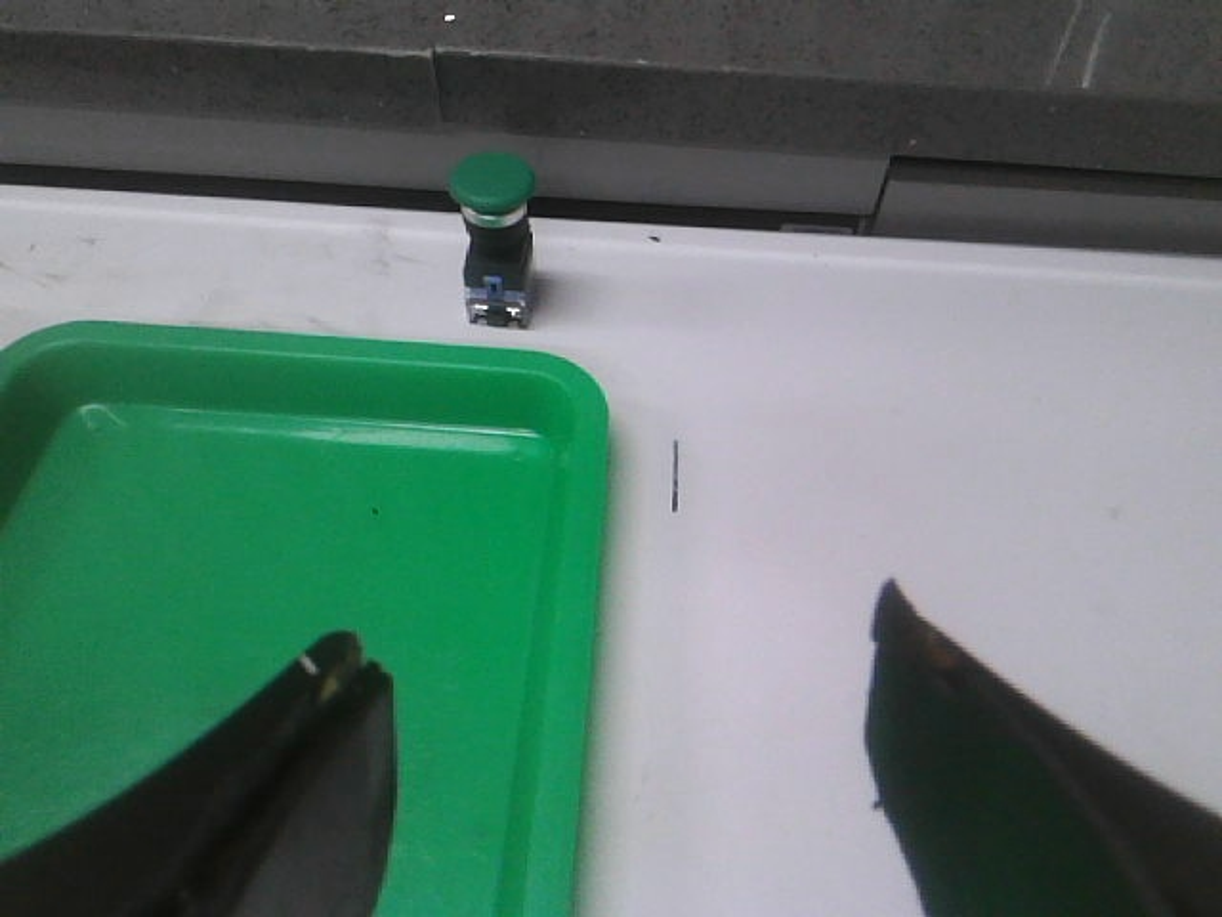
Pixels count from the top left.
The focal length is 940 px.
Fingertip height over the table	22 centimeters
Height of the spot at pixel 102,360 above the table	2 centimeters
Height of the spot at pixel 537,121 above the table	6 centimeters
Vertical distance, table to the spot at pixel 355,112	6 centimeters
